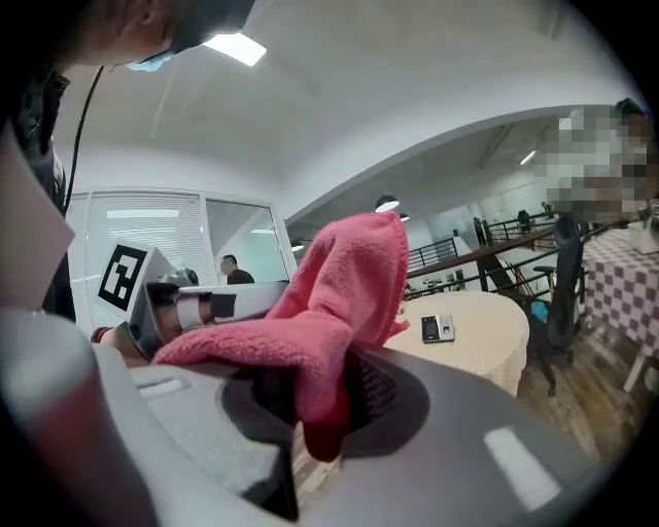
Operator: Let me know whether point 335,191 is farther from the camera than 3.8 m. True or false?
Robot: false
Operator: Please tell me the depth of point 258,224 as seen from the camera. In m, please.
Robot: about 2.08 m
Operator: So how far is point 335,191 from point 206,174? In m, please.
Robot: about 1.73 m
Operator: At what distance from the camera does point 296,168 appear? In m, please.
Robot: about 2.31 m
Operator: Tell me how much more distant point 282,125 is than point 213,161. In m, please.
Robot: about 0.61 m
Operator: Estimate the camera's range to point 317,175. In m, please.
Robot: about 2.07 m
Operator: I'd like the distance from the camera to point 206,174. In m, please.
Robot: about 1.52 m
